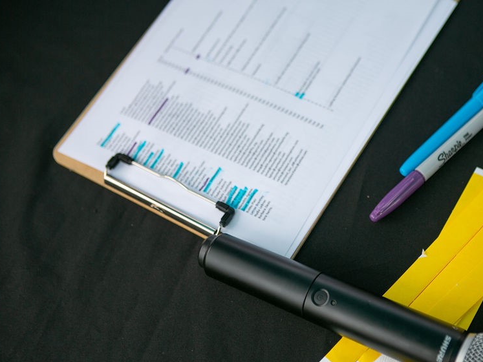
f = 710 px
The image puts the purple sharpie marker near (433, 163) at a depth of 21 inches.
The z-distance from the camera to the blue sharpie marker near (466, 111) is 22 inches.
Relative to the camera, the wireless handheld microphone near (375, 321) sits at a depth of 19 inches.
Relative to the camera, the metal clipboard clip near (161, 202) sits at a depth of 22 inches.
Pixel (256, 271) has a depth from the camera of 20 inches.
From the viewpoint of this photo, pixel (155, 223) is 22 inches away.
